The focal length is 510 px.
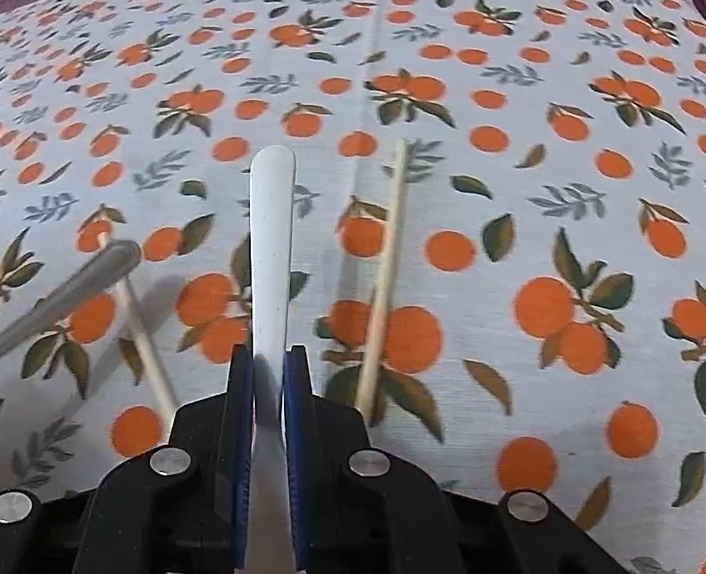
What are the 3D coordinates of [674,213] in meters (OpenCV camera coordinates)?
(0.155, -0.030, 0.207)

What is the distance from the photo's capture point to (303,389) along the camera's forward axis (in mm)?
104

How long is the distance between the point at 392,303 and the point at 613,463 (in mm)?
103

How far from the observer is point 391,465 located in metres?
0.084

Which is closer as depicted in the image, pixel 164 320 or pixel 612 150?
pixel 164 320

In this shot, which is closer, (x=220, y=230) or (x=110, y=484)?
(x=110, y=484)

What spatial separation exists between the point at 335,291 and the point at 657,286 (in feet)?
0.447

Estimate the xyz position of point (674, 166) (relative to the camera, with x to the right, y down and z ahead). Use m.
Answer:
(0.172, -0.056, 0.224)

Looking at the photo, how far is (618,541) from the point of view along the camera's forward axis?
0.438 ft

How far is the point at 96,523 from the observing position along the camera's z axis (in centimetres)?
6.1

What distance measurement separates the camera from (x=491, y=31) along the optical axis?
0.318 meters

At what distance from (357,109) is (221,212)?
0.099 metres

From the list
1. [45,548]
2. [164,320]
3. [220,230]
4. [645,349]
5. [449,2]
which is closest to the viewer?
[45,548]

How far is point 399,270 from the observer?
0.675 ft

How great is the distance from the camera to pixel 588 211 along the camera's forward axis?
8.38 inches

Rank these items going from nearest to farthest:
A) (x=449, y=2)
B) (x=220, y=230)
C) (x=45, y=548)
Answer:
1. (x=45, y=548)
2. (x=220, y=230)
3. (x=449, y=2)

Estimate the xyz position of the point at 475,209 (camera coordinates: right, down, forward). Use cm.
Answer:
(5.5, -3.3, 22.1)

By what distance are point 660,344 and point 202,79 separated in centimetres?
31.3

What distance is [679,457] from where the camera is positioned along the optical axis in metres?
0.145

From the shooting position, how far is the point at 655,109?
0.827 feet

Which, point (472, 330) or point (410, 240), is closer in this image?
point (472, 330)

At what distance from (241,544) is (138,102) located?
323 mm

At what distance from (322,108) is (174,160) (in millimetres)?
89
